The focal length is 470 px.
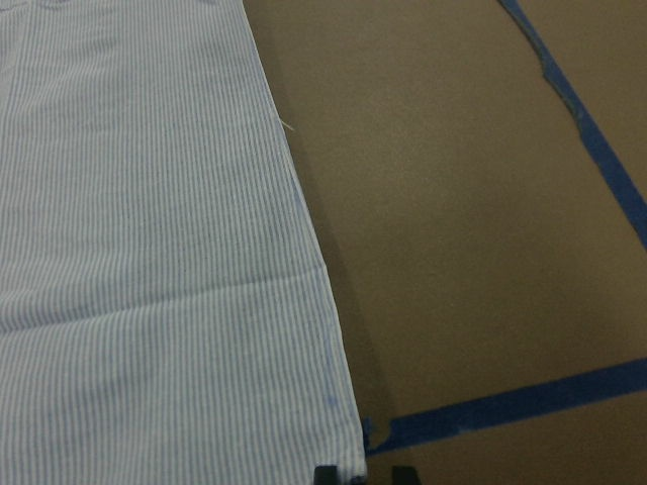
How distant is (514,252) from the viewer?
0.622 ft

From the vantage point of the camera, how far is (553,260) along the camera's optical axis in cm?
18.6

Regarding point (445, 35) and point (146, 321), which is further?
point (445, 35)

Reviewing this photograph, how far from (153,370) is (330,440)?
0.248 ft

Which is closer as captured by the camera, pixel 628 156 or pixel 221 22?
pixel 628 156

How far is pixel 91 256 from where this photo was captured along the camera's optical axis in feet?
0.704

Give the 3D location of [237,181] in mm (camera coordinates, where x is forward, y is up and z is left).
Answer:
(223, 29, 42)

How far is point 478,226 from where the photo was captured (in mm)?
197

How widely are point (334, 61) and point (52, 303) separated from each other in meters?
0.184

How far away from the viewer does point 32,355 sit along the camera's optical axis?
194 mm

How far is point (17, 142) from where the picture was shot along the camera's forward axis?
25.5cm

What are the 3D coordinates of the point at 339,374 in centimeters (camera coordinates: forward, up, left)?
(17.4, -5.0, -0.5)

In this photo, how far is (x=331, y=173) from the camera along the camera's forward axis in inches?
8.67

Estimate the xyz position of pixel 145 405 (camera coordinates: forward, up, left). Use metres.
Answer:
(0.180, -0.063, 0.069)

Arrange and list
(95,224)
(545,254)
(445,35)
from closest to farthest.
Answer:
(545,254) → (95,224) → (445,35)

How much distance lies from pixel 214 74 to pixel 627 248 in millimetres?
217

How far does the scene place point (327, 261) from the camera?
199mm

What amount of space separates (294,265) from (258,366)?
0.044m

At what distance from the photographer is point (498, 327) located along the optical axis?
17.6cm

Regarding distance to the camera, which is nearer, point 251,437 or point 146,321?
point 251,437

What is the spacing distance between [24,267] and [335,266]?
0.476 feet

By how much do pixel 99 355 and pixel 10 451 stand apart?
4.5cm

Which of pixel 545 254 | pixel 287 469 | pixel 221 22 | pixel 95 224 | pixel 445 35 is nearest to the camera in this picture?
pixel 287 469
